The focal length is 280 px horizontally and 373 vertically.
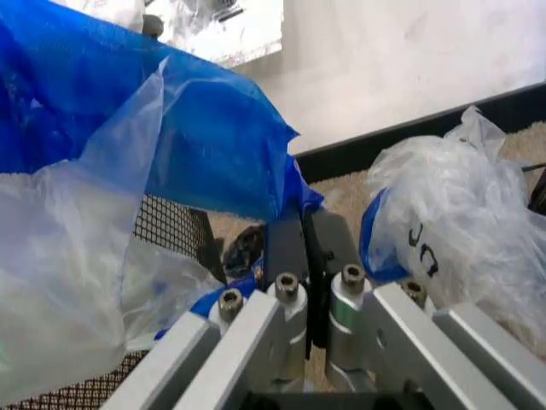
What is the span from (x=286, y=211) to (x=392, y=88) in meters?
0.40

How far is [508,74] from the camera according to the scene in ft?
1.35

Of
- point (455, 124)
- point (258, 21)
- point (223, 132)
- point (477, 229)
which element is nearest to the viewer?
point (223, 132)

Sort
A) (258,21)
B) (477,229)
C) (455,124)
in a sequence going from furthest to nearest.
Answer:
(455,124) → (258,21) → (477,229)

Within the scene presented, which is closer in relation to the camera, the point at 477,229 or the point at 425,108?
the point at 477,229

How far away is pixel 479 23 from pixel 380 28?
13.5cm

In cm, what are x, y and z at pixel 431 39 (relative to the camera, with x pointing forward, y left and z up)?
(40.7, -23.7, 18.6)

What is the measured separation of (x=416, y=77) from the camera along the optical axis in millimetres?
430

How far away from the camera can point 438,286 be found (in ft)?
0.85

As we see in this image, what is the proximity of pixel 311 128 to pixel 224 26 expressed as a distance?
193mm

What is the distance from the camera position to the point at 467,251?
23.2 centimetres

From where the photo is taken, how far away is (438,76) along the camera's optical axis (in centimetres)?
42.4

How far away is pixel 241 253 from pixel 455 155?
303 millimetres

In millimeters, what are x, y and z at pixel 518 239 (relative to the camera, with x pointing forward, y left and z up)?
(222, -200, -20)

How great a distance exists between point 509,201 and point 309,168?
0.32m

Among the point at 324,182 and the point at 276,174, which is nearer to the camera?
the point at 276,174

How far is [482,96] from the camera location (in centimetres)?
42.7

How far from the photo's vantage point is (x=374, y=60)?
42.9 centimetres

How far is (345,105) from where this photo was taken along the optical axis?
0.46 meters

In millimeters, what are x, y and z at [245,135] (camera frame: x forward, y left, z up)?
(116, 11, 22)

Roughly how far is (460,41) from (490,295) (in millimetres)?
310

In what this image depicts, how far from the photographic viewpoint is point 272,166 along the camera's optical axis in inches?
4.65

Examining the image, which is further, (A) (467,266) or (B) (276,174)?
(A) (467,266)
